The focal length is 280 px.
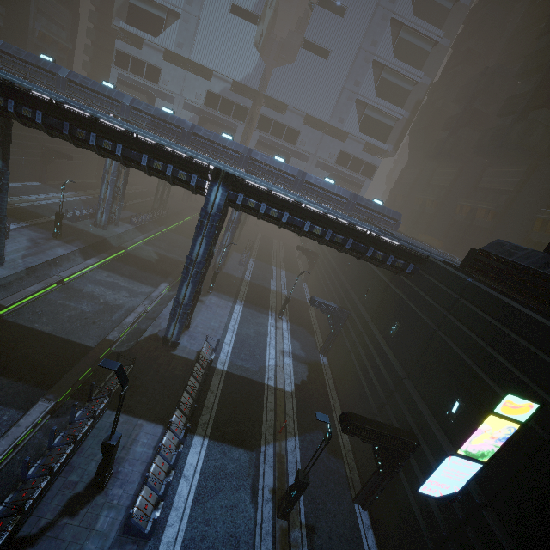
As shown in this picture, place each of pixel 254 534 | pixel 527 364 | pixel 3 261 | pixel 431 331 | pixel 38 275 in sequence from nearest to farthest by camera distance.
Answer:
pixel 527 364 → pixel 254 534 → pixel 431 331 → pixel 3 261 → pixel 38 275

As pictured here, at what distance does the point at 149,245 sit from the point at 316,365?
25.4 metres

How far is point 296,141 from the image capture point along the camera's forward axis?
165ft

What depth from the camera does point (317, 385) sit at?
20891 mm

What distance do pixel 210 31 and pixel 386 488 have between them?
61.3 metres

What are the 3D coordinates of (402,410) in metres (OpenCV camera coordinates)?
(6.38, 6.77, 13.75)

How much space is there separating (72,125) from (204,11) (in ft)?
150

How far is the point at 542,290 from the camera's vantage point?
10.3 metres

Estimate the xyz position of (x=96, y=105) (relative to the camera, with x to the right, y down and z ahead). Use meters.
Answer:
(-17.44, -16.60, 26.89)

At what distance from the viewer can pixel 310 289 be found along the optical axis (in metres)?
39.2

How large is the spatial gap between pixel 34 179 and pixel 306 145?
41659 millimetres

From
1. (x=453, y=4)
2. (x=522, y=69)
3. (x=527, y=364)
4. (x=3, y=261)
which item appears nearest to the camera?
(x=527, y=364)

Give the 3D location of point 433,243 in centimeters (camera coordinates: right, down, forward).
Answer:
(2303, -456, 3994)

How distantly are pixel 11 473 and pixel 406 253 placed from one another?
804 inches

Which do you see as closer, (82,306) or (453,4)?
(82,306)

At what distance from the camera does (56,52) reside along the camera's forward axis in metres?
44.9

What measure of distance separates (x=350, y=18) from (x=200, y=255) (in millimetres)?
51487

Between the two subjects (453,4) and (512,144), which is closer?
(512,144)

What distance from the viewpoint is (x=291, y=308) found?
104 ft

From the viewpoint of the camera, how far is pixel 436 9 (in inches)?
1737

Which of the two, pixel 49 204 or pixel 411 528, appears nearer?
pixel 411 528

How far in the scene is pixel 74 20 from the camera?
46.9 metres

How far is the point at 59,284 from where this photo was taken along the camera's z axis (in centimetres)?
2130
